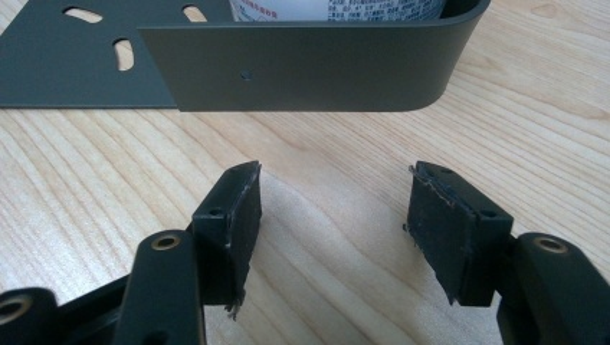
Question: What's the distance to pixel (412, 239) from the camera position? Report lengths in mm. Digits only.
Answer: 105

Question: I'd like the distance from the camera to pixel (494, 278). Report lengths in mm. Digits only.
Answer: 67

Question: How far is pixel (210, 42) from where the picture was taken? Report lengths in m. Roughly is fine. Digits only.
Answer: 0.10

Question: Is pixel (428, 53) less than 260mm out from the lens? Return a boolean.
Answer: True

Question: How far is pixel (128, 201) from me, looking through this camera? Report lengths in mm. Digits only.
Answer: 113

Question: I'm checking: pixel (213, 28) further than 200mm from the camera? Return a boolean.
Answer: False

